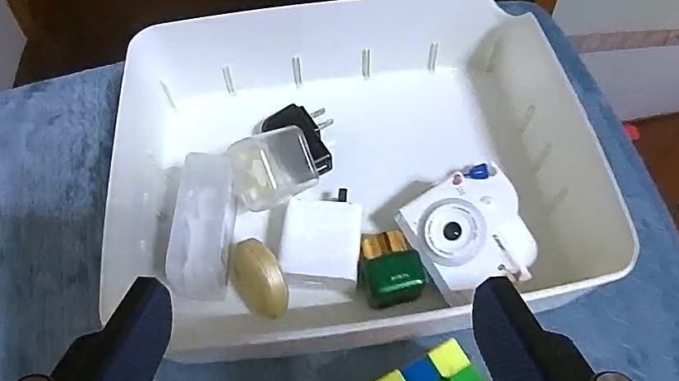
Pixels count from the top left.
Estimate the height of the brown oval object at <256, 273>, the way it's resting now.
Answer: 0.045 m
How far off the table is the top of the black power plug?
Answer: 0.022 m
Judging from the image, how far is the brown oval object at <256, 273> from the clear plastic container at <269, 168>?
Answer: 0.081 m
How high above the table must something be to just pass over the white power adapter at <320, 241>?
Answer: 0.027 m
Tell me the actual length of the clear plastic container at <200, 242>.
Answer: 0.095 m
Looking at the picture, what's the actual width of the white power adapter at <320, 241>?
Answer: 0.052 m
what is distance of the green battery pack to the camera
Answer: 0.300 m
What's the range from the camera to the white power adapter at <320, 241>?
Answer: 0.322 m
